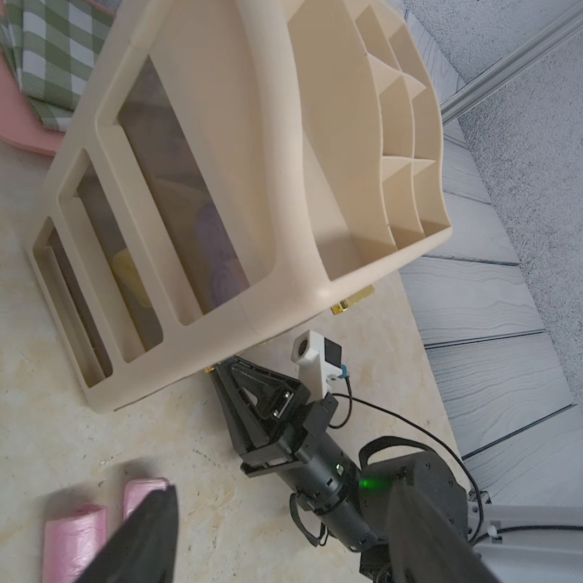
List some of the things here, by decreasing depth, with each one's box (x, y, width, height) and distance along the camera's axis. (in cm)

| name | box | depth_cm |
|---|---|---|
| pink wrapped package | [123, 478, 47, 43] | 28.3 |
| yellow object | [112, 249, 40, 59] | 23.5 |

